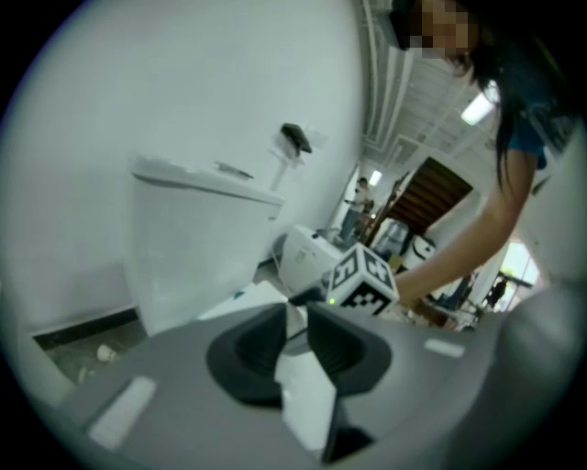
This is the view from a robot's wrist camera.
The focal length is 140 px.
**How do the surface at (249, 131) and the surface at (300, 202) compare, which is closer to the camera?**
the surface at (249, 131)

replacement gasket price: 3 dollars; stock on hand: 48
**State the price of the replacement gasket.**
The replacement gasket costs 3 dollars.

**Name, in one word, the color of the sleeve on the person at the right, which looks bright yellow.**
Blue

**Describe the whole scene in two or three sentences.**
The camera looks through a fisheye lens across a grey surface, with a pair of dark gripper fingers in front. A white tank-like fixture stands against a pale wall on the left, while a person in blue leans in from the right with an arm near a cube printed with black-and-white patterns. Farther back is a cluttered indoor space with another person, ceiling lights and exposed pipes or beams.

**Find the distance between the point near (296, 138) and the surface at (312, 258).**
858 mm

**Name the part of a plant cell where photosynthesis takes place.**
The chloroplast

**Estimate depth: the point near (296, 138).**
731 mm

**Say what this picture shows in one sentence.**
A fisheye view past dark gripper fingers shows a white toilet-like fixture by a wall, with a person reaching in from the right beside a black-and-white marker cube.

